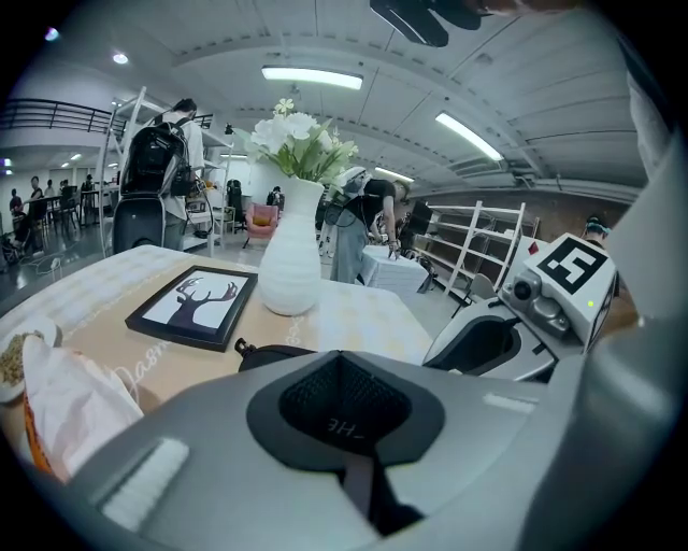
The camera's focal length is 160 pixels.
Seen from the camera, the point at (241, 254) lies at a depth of 254 centimeters.
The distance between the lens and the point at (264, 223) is 301 centimeters.
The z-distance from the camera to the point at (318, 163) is 21 centimeters.
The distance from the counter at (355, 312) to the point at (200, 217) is 168 centimeters.
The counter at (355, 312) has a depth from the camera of 31 centimeters.
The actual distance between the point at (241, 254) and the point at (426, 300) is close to 329 centimeters.
